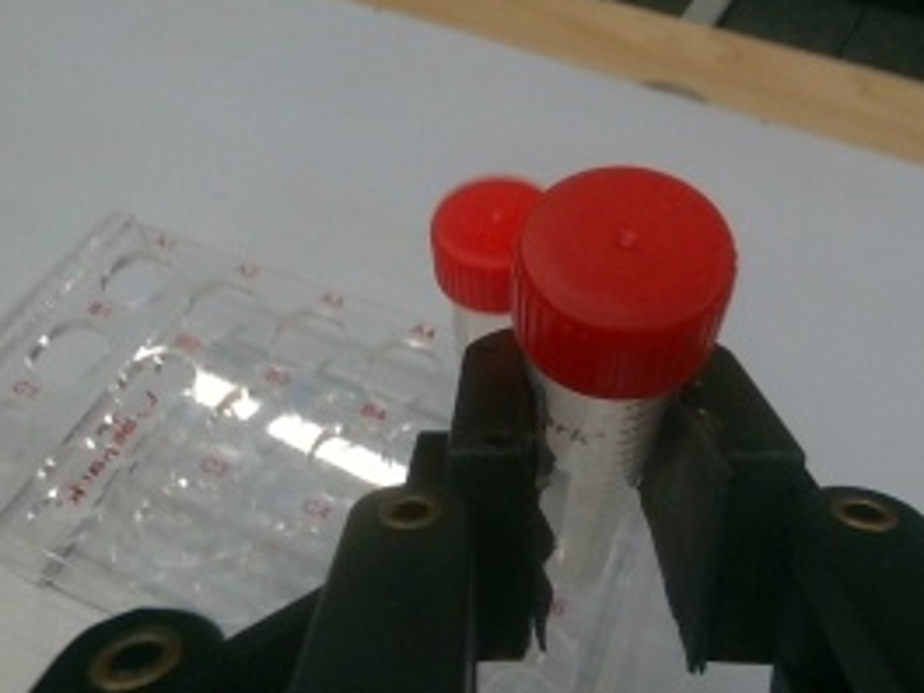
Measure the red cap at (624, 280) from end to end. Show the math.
Real size: about 2.3 cm
Opposite edges: (624, 169), (624, 397)
Size in pixels = 397 - 169 = 228 px
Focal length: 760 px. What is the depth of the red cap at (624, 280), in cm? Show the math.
Depth = focal length * real size / size in pixels = 760 * 2.3 / 228 = 7.7 cm
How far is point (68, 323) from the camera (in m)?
0.174
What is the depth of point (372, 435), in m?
0.160
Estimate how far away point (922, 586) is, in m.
0.061
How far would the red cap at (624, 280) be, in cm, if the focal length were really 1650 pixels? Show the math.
Depth = focal length * real size / size in pixels = 1650 * 2.3 / 228 = 16.6 cm
